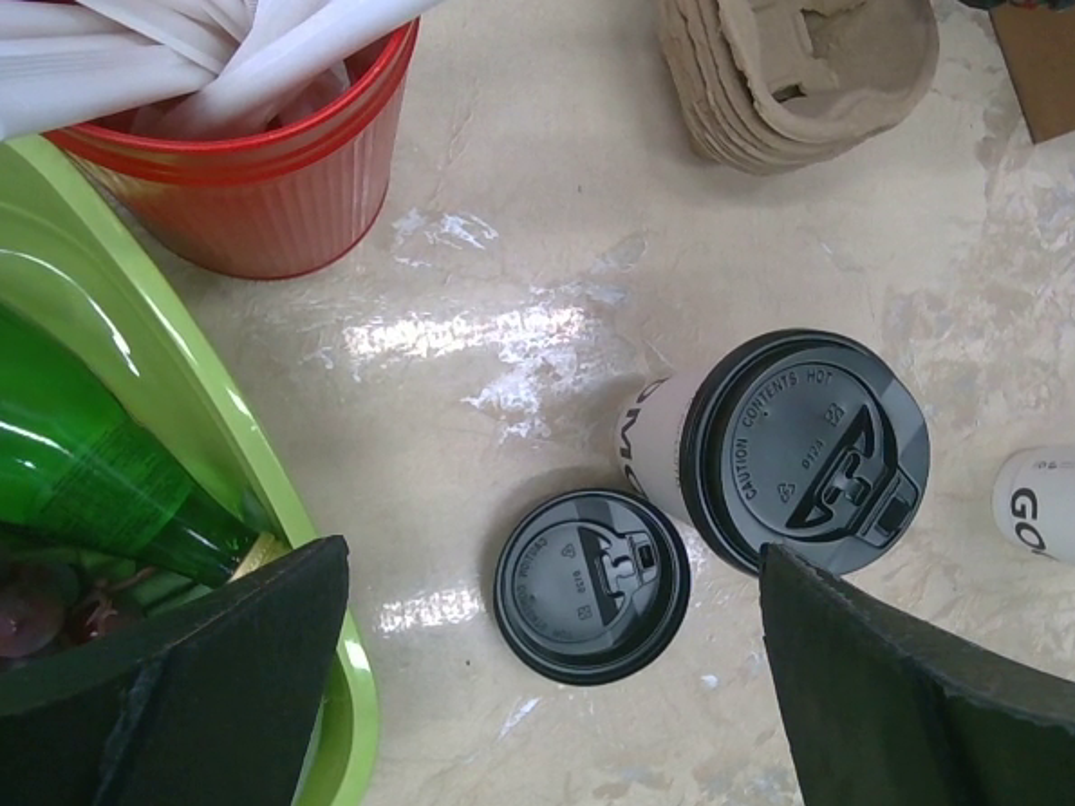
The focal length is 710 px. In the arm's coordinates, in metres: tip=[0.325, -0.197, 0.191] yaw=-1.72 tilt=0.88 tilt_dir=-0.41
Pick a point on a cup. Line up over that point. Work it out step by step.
Cup: at (1074, 505)
Spot straight below the gripper: (447, 492)
Error right in the picture: about 0.320 m
Error up in the picture: about -0.011 m
Picture right, in the arm's axes = (cos(yaw), sin(yaw)) = (cos(-1.72), sin(-1.72)) = (-0.149, -0.989)
Picture up, in the arm's axes = (-sin(yaw), cos(yaw)) = (0.989, -0.149)
Move = error right * picture right + error up * picture up = 0.320 * (-0.149, -0.989) + (-0.011) * (0.989, -0.149) = (-0.059, -0.315) m
Target = tip + move = (0.325, -0.197) + (-0.059, -0.315) = (0.266, -0.512) m
Length of the move = sqrt((-0.059)^2 + (-0.315)^2) = 0.320 m
Lined up to begin with (within 0.02 m)? 0.320 >= 0.02, so no
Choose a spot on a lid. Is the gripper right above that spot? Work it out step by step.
Lid: at (591, 588)
Spot straight below the gripper: (447, 492)
Error right in the picture: about 0.067 m
Error up in the picture: about -0.047 m
Picture right, in the arm's axes = (cos(yaw), sin(yaw)) = (cos(-1.72), sin(-1.72)) = (-0.149, -0.989)
Picture up, in the arm's axes = (-sin(yaw), cos(yaw)) = (0.989, -0.149)
Move = error right * picture right + error up * picture up = 0.067 * (-0.149, -0.989) + (-0.047) * (0.989, -0.149) = (-0.056, -0.059) m
Target = tip + move = (0.325, -0.197) + (-0.056, -0.059) = (0.269, -0.256) m
Length of the move = sqrt((-0.056)^2 + (-0.059)^2) = 0.081 m
Lined up (within 0.02 m)? 0.081 >= 0.02, so no
